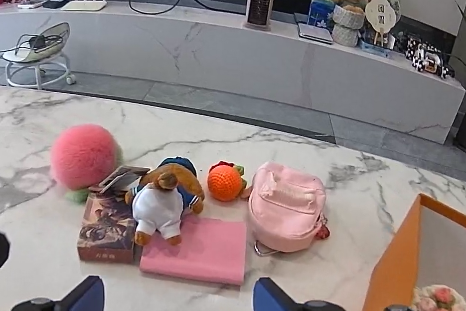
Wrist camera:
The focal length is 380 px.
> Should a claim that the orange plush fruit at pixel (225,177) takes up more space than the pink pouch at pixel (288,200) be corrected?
Yes.
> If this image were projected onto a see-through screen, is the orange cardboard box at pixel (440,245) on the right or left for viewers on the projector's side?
Right.
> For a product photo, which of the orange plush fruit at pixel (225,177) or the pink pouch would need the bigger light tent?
The pink pouch.
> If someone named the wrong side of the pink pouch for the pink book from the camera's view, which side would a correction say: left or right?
Left.
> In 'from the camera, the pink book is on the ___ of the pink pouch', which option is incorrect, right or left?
Right.
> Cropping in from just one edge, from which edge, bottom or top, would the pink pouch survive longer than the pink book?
Bottom.
